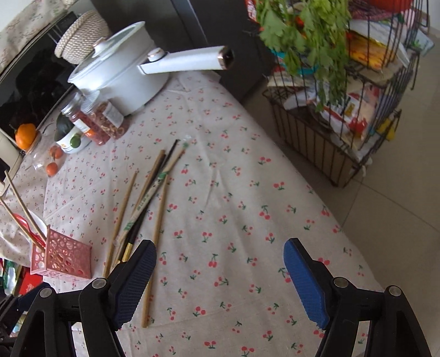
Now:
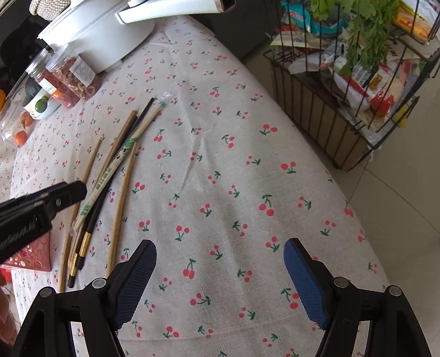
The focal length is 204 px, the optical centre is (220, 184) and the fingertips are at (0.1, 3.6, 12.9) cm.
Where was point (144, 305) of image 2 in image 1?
[178, 293]
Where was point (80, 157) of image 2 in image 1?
[117, 187]
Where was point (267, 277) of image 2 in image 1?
[268, 261]
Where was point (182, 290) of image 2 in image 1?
[208, 277]
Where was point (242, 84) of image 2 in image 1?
[244, 126]
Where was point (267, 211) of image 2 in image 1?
[265, 216]
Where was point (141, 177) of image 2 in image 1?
[174, 200]
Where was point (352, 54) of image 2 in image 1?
[321, 95]
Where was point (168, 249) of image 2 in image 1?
[197, 249]
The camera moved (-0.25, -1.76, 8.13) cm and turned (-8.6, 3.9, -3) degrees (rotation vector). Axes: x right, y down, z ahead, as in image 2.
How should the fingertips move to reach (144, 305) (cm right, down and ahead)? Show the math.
In image 1: (178, 293)
Lens distortion: too large to triangulate
Depth ≈ 16.3 cm
Right of the camera ≈ -7.4 cm
Down from the camera ≈ 11.8 cm
Offset = (right, down, depth) − fingertips = (-7.4, 11.8, 16.3) − (0.1, 3.6, 12.9) = (-7.5, 8.2, 3.4) cm
Between the fingers? no
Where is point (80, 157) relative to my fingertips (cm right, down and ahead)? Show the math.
In image 1: (117, 187)
Lens distortion: too large to triangulate
Depth ≈ 26.1 cm
Right of the camera ≈ -22.0 cm
Down from the camera ≈ -4.2 cm
Offset = (right, down, depth) − fingertips = (-22.0, -4.2, 26.1) − (0.1, 3.6, 12.9) = (-22.1, -7.8, 13.2) cm
Between the fingers? no
